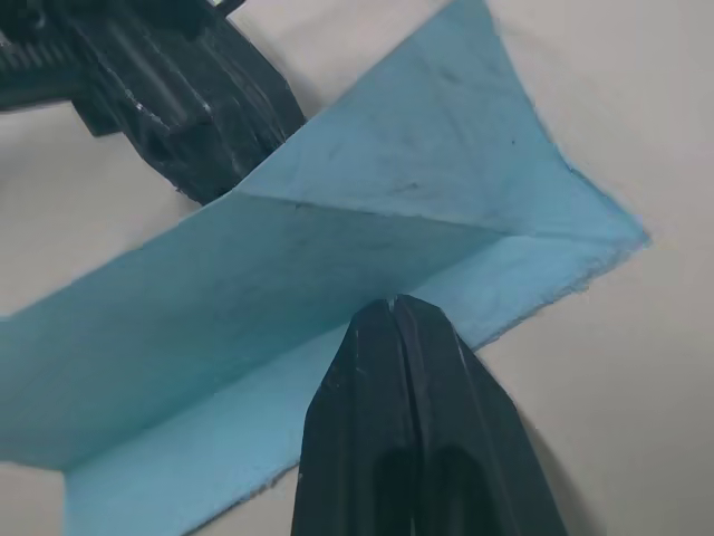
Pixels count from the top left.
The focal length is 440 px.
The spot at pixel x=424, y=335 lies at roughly 7 centimeters from the camera.
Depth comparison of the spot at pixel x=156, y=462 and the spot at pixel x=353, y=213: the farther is the spot at pixel x=156, y=462.
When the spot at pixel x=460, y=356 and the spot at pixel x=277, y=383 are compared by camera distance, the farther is the spot at pixel x=277, y=383.
